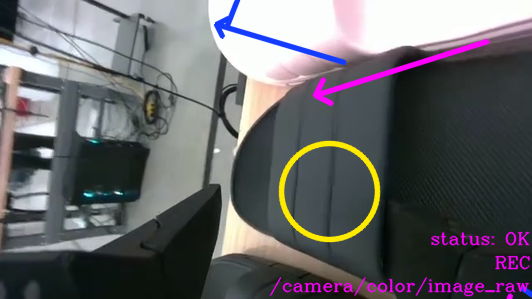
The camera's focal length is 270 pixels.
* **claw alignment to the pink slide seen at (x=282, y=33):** Left by 3 millimeters; up by 66 millimeters
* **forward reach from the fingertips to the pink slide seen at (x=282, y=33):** 60 millimeters
